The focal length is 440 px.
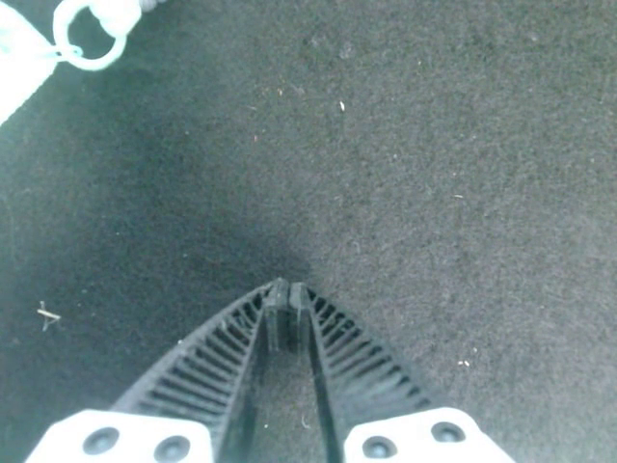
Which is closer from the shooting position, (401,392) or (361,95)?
(401,392)

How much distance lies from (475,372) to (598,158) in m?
0.088

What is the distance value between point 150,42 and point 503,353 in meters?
0.172

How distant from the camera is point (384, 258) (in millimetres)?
156

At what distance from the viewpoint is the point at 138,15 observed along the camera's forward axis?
0.166 meters

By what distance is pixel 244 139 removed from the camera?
0.535ft

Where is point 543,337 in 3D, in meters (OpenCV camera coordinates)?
(0.081, 0.038, 0.150)

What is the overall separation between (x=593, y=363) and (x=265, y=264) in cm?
11.7

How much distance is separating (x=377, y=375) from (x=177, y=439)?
4.1 centimetres

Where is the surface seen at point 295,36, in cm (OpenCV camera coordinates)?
(-0.4, -7.2, 16.7)

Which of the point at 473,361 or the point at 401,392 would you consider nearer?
the point at 401,392

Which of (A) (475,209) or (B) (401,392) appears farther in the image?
(A) (475,209)

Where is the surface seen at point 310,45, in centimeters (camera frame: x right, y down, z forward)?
(0.2, -6.9, 16.7)

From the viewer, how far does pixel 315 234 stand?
0.158 metres

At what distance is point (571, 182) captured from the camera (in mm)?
156

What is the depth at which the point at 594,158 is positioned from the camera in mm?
157

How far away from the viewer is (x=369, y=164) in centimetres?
16.0

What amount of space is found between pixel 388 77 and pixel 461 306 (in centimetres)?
8.7

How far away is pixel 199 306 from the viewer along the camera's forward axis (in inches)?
6.14

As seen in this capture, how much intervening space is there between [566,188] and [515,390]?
0.238 feet

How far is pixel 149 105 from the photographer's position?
0.166 metres
